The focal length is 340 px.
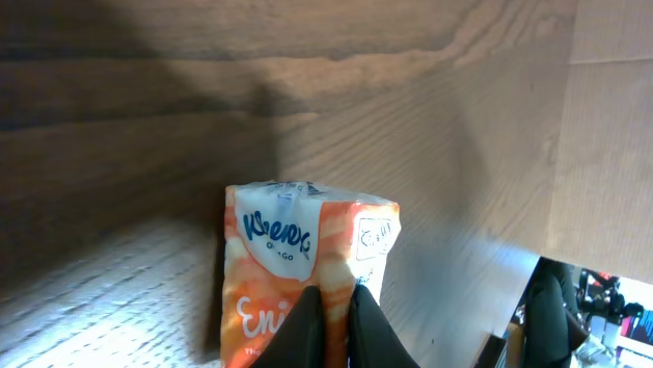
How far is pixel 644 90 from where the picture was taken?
0.519m

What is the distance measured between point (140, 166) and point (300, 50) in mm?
71

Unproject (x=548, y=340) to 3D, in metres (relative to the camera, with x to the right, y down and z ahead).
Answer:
(0.870, 0.612, 1.291)

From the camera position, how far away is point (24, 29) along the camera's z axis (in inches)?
2.82

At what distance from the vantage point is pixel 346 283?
81mm

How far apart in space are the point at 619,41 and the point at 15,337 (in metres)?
0.738

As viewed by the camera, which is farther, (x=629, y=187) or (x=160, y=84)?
(x=629, y=187)

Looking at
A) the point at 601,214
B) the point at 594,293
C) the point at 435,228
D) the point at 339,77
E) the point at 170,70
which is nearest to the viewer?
the point at 170,70

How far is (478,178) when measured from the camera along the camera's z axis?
0.309 m

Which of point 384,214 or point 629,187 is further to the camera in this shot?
point 629,187

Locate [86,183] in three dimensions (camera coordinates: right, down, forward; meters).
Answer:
(-0.060, 0.000, 0.084)

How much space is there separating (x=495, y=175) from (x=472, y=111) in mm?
110

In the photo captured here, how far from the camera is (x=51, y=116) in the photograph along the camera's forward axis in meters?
0.077

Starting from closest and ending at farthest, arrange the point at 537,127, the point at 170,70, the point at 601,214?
1. the point at 170,70
2. the point at 537,127
3. the point at 601,214

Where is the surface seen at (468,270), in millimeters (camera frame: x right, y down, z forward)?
(143, 87, 335)

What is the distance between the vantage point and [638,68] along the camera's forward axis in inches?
20.26

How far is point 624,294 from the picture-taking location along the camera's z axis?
5.466 ft

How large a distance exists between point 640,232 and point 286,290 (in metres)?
0.745

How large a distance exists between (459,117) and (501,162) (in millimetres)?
141

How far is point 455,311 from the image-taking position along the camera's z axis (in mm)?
325

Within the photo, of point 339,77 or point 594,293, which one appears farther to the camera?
point 594,293

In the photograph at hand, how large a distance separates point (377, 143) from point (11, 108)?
0.141 m

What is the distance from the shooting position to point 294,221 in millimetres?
90
